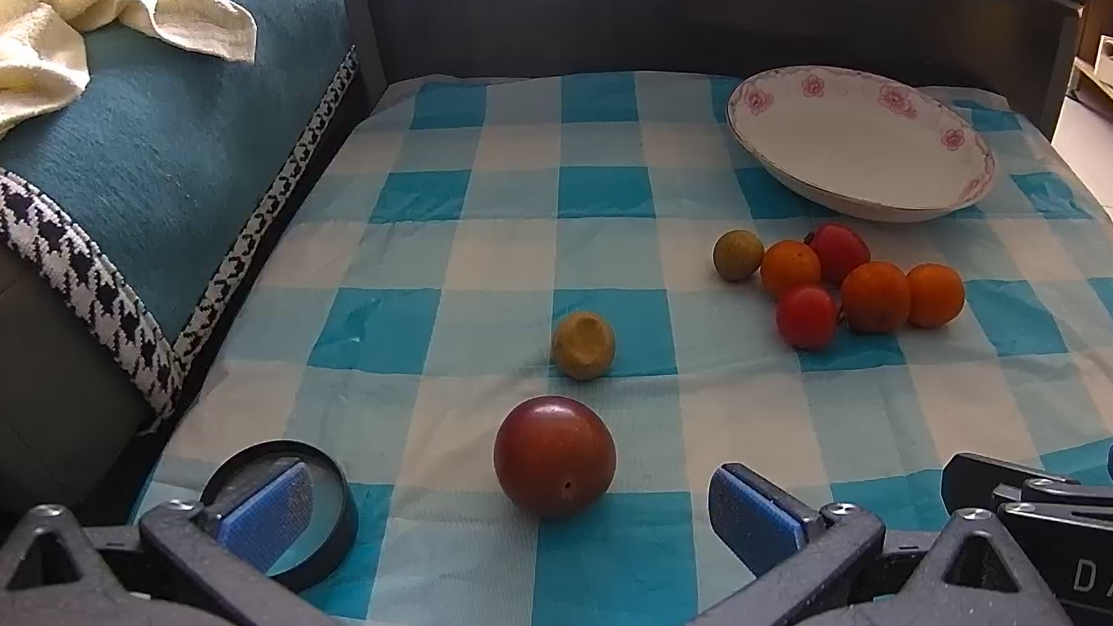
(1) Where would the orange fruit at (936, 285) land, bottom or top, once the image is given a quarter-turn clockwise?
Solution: Bottom
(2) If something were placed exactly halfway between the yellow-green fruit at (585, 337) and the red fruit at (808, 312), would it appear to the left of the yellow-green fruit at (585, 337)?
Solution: No
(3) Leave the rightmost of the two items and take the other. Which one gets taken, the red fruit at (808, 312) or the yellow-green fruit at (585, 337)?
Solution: The yellow-green fruit
